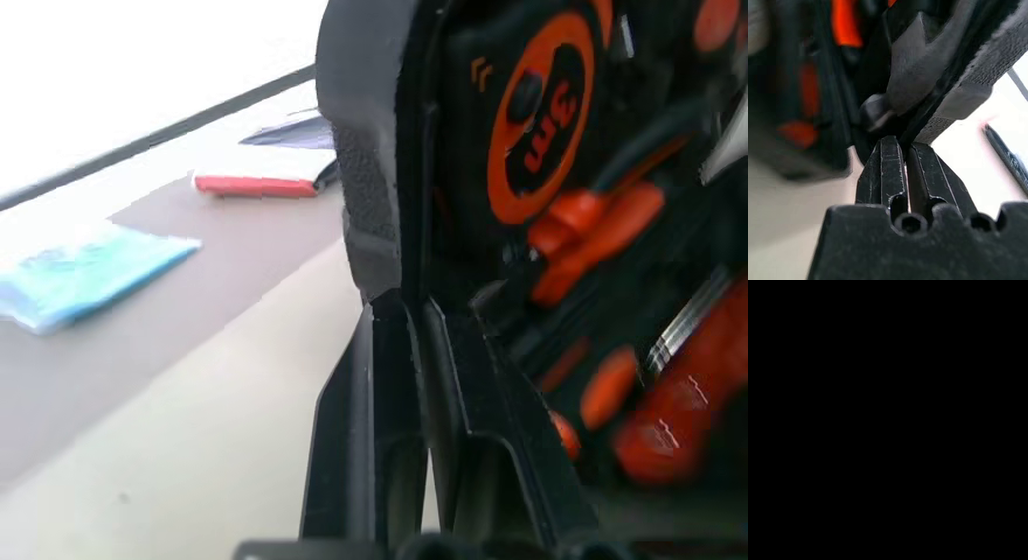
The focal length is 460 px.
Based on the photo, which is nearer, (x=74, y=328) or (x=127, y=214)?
(x=74, y=328)

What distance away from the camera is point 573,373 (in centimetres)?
14.1

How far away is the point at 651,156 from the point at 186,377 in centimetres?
22.2

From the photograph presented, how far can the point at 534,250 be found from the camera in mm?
137

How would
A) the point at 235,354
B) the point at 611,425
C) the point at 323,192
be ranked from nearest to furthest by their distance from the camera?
the point at 611,425 → the point at 235,354 → the point at 323,192

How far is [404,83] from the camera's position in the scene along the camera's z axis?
0.071 m

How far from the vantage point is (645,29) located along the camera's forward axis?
0.127m

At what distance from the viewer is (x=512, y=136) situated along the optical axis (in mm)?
97

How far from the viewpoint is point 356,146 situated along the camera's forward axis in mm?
90

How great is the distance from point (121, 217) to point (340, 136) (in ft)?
1.618

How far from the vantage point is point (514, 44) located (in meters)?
0.081

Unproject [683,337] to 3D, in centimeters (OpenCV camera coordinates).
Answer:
(10.0, 1.8, 14.8)

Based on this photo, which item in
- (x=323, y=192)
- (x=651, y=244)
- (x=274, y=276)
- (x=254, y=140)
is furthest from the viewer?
(x=254, y=140)

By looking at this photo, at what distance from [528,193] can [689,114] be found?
83 millimetres

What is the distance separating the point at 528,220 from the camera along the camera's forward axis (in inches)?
4.98

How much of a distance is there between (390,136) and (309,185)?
1.141 ft

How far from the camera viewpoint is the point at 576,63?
4.10 inches

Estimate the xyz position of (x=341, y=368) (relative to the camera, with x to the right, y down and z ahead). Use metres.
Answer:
(-0.005, 0.013, 0.070)

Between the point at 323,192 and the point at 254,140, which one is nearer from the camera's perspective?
the point at 323,192

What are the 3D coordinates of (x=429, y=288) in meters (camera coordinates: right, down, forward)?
(0.011, 0.001, 0.091)

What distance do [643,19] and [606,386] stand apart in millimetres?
104

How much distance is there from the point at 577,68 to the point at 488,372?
0.261 ft

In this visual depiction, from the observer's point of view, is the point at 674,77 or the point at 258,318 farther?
the point at 258,318
